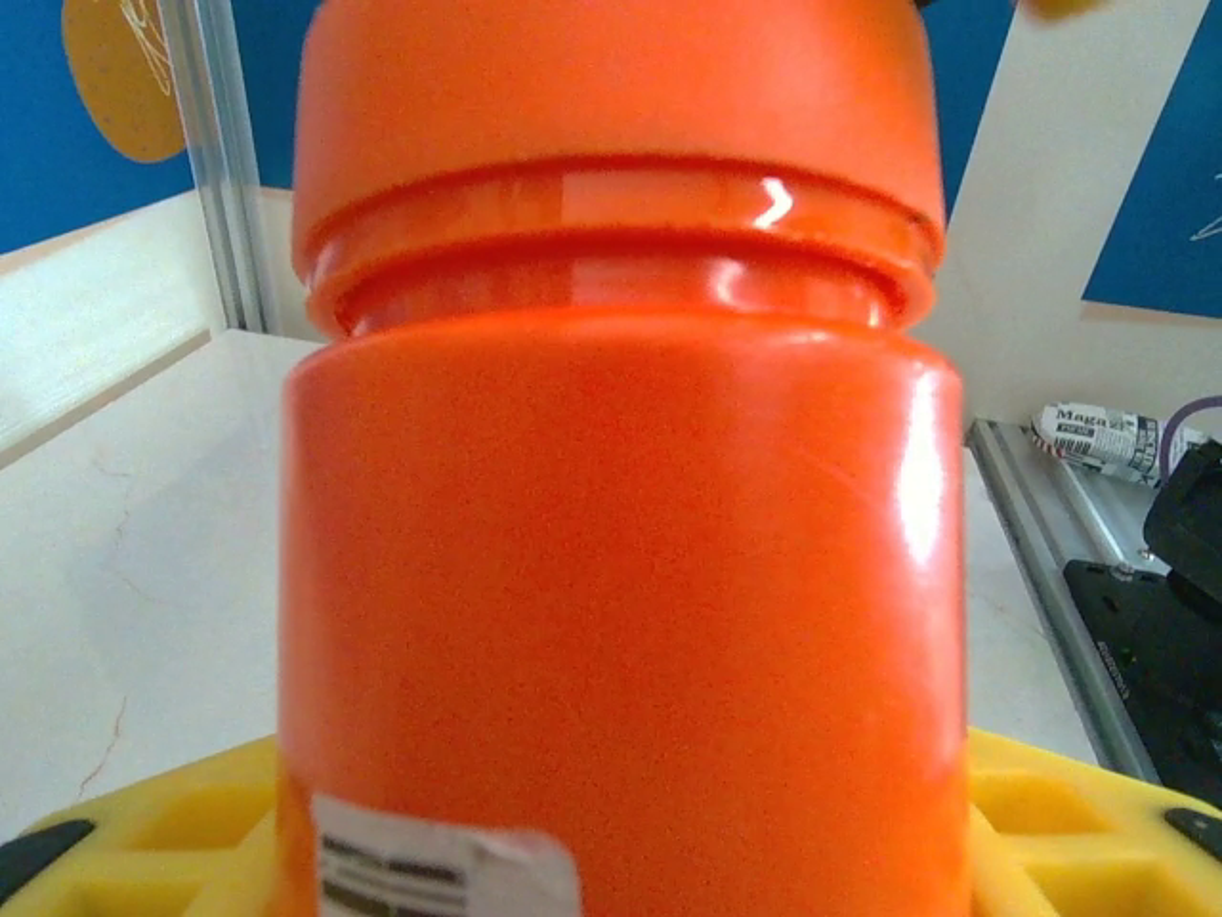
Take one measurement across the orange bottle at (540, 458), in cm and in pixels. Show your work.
Physical span ≈ 5.3 cm
Edge pixels: (287, 458), (959, 458)
Span in pixels = 959 - 287 = 672 px
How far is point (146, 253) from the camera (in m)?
0.646
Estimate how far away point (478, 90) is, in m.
0.052
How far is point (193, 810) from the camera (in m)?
0.066
